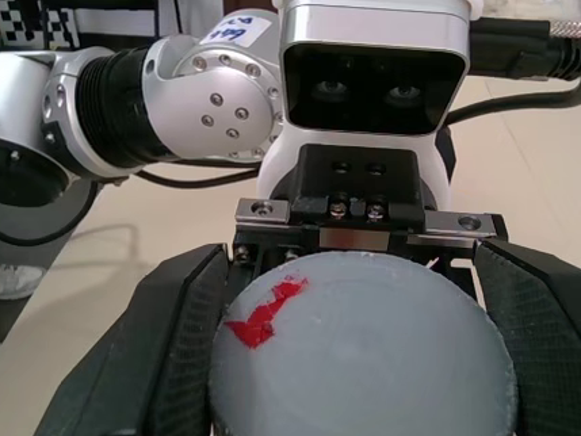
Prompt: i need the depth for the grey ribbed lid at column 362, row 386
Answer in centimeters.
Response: Its depth is about 7.6 centimeters.

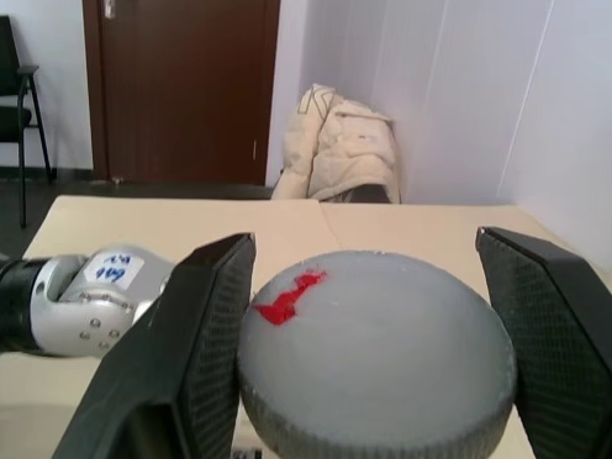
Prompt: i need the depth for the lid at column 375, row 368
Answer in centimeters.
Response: Its depth is about 7.8 centimeters.

